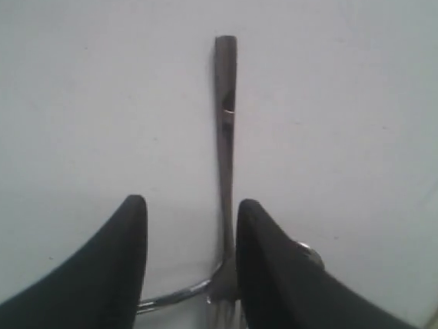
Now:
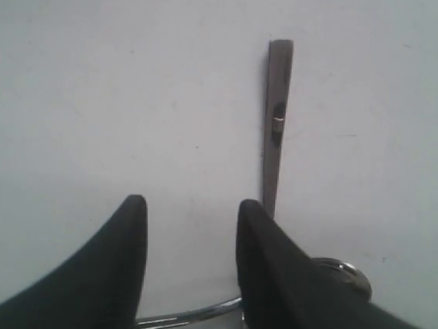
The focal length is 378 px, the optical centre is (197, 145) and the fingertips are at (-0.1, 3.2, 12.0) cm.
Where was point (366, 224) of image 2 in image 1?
[316, 208]
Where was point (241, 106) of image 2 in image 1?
[194, 100]
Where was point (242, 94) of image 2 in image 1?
[194, 88]
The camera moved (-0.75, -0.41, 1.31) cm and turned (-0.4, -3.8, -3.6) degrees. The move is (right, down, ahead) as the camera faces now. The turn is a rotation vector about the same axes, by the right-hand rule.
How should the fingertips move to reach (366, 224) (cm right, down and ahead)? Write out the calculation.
Match in image 1: (316, 208)
Lens distortion: small
Corrected for the turn = (316, 208) rotated by (0.4, 3.8, 3.6) degrees = (340, 215)
Disparity in x = 340 - 366 = -26 px
Pixels from centre = 340 - 197 = 143 px
Depth = (focal length * move right - pixels from centre * move ahead) / disparity = (378 * (-0.75) - 143 * 1.31) / (-26) = (-283.5 - 187.33) / (-26) = -470.83 / (-26) = 18.1 cm
Right of the camera = (x - centre x) * depth / focal length = (366 - 197) * 18.1 / 378 = 8.1 cm
Down from the camera = (y - centre y) * depth / focal length = (224 - 145) * 18.1 / 378 = 3.8 cm
From the fingertips = (right, down, depth) - fingertips = (8.1, 3.8, 18.1) - (-0.1, 3.2, 12.0) = (8.2, 0.6, 6.1) cm
Would closing now pinch that exact spot? no
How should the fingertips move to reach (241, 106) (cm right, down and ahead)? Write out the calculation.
Match in image 1: (194, 100)
Lens distortion: small
Corrected for the turn = (194, 100) rotated by (0.4, 3.8, 3.6) degrees = (222, 98)
Disparity in x = 222 - 241 = -19 px
Pixels from centre = 222 - 197 = 25 px
Depth = (focal length * move right - pixels from centre * move ahead) / disparity = (378 * (-0.75) - 25 * 1.31) / (-19) = (-283.5 - 32.75) / (-19) = -316.25 / (-19) = 16.6 cm
Right of the camera = (x - centre x) * depth / focal length = (241 - 197) * 16.6 / 378 = 1.9 cm
Down from the camera = (y - centre y) * depth / focal length = (106 - 145) * 16.6 / 378 = -1.7 cm
From the fingertips = (right, down, depth) - fingertips = (1.9, -1.7, 16.6) - (-0.1, 3.2, 12.0) = (2.0, -4.9, 4.6) cm
Would closing now pinch that exact spot? no
